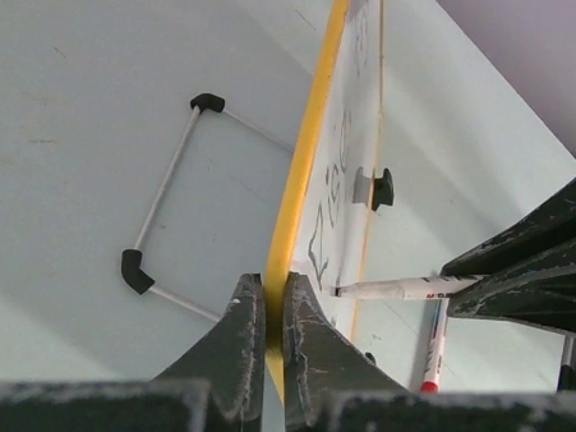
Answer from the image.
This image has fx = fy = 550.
<question>Give the depth of the whiteboard @ (317, 115) relative to the camera. (in centimetres)</question>
<answer>16.3 cm</answer>
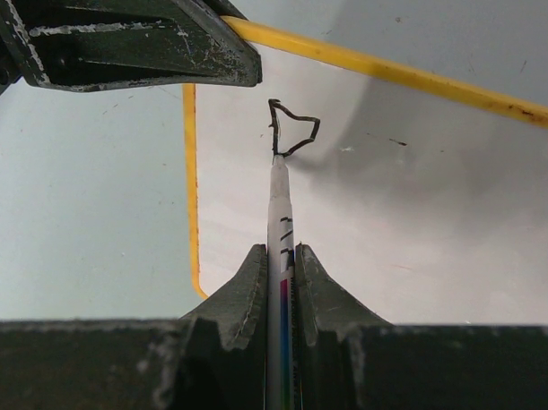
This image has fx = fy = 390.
<question>Give the depth of the marker @ (278, 192) relative to the camera. (in centimetres)</question>
<answer>16.2 cm</answer>
